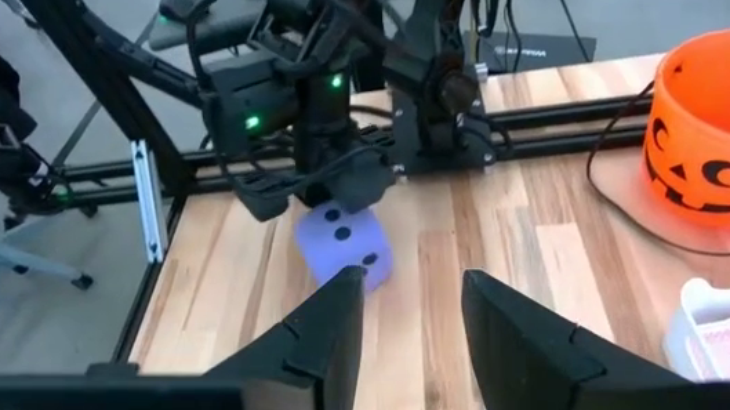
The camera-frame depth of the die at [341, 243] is 45.5 cm.
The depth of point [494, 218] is 51.6 cm.
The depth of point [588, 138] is 54.7 cm.
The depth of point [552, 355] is 6.4 cm.
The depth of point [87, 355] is 149.3 cm.
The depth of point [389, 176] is 43.1 cm.
